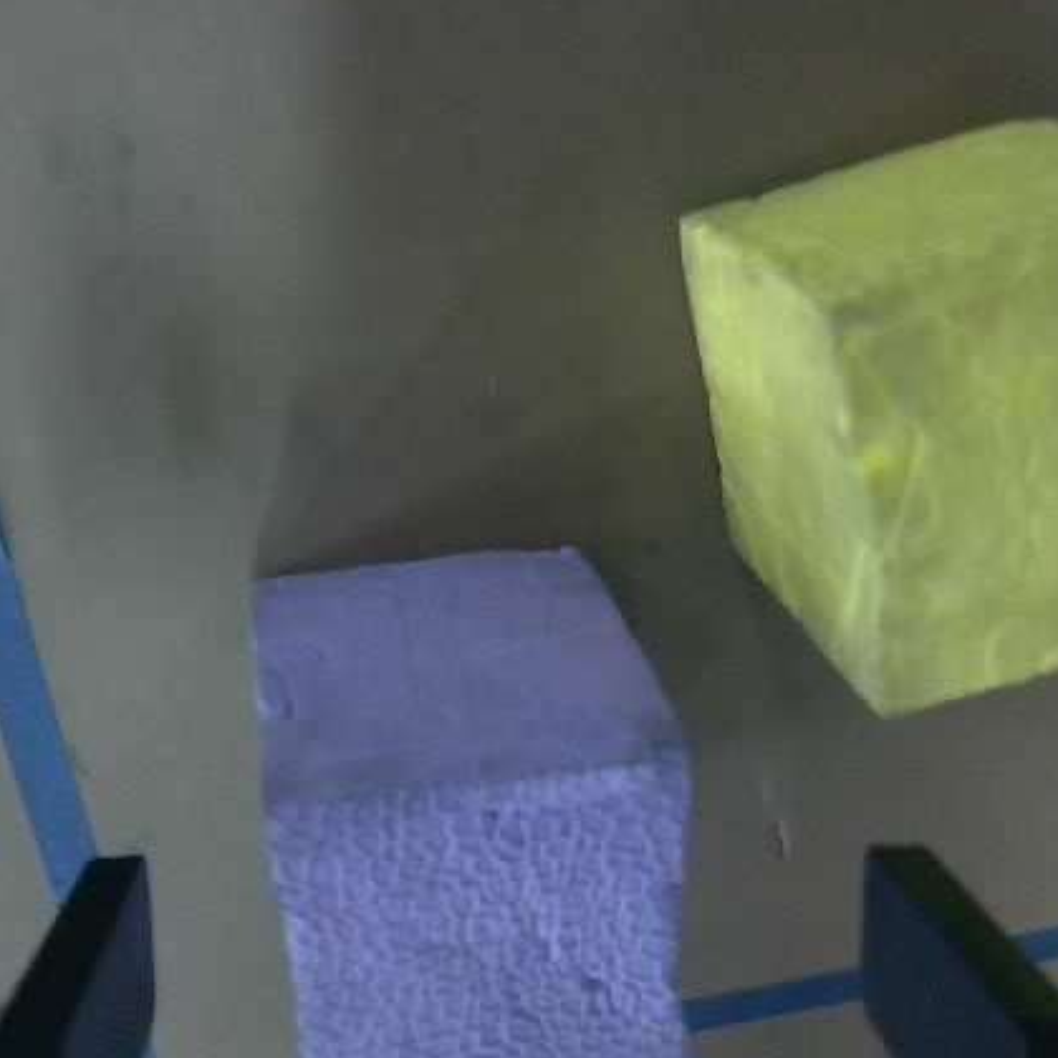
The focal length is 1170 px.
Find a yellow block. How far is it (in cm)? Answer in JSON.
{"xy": [955, 435], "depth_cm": 14.2}
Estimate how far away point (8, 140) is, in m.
0.173
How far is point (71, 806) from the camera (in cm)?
21.7
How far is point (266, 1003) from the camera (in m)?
0.240
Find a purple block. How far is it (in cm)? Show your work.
Pixel: (463, 809)
Endpoints: (265, 825), (691, 800)
Size in the image = sqrt((691 - 265)^2 + (825 - 800)^2) = 427 px
True size: about 5.5 cm
Depth = focal length * true size / size in the image = 1170 * 5.5 / 427 = 15.1 cm
